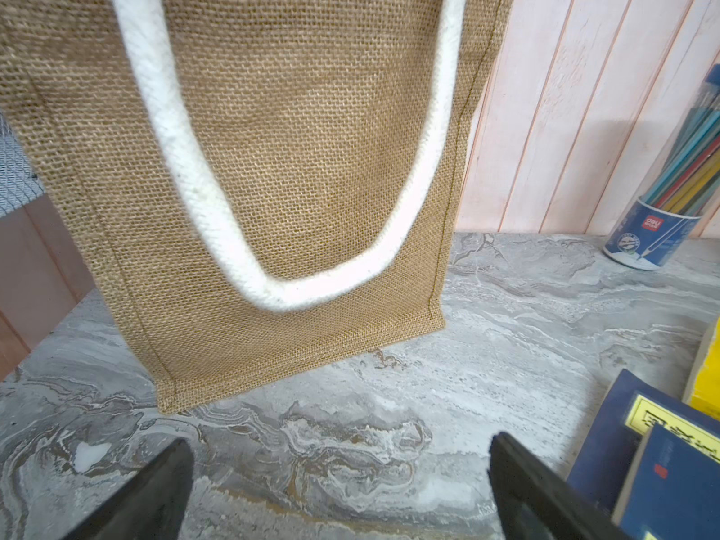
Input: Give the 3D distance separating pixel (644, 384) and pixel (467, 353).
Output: 12.6 centimeters
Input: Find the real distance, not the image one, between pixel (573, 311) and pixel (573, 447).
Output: 15.6 centimeters
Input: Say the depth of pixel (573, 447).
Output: 21.3 centimeters
